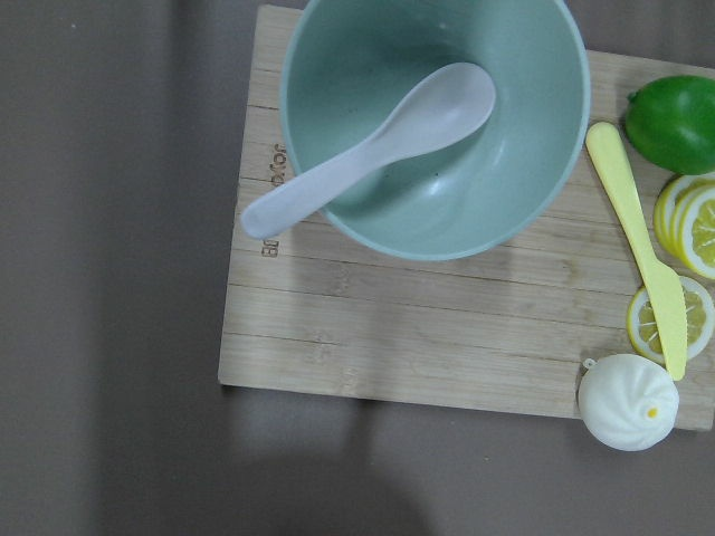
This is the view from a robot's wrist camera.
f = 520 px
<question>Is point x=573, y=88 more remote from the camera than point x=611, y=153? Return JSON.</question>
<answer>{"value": false}</answer>
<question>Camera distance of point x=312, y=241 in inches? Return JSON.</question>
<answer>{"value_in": 12.9}</answer>
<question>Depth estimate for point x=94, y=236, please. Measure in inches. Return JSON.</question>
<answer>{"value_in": 13.2}</answer>
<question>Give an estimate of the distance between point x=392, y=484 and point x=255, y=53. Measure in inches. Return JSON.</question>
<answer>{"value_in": 11.6}</answer>
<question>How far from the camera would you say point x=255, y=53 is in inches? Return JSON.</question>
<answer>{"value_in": 12.6}</answer>
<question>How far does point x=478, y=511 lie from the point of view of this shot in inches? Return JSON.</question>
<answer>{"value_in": 14.0}</answer>
